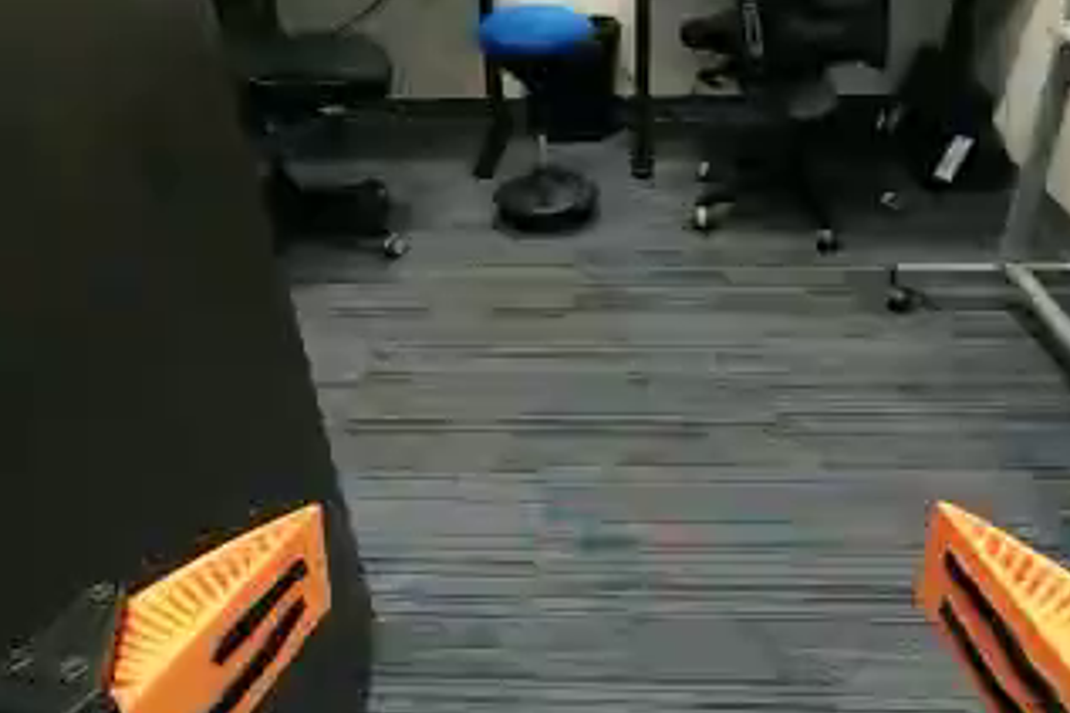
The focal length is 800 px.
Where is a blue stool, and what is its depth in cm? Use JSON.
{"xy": [548, 42], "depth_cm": 211.2}
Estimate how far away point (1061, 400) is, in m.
1.707
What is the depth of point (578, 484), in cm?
153.0
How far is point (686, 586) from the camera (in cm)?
132.0
